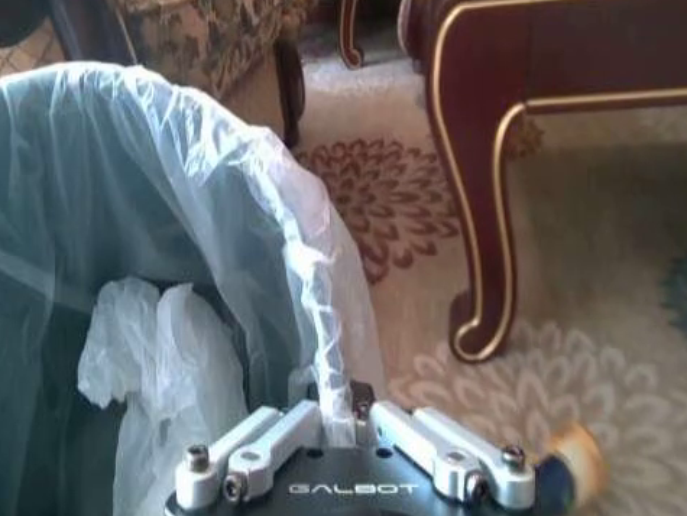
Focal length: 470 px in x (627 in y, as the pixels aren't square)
Find the depth of pixel (x=248, y=279). -> around 0.218m
Could you estimate how far the dark table leg at (x=483, y=177) is from the camera? -> around 0.616m
What distance separates pixel (x=454, y=231) from the camera? -> around 0.990m
Would pixel (x=410, y=227) be more than 0.4m from the camera in this shot? -> yep
how far apart the dark table leg at (x=483, y=177) and pixel (x=454, y=231) -> around 0.379m
Out of pixel (x=385, y=234) and pixel (x=25, y=324), which is closer in? -> pixel (x=25, y=324)
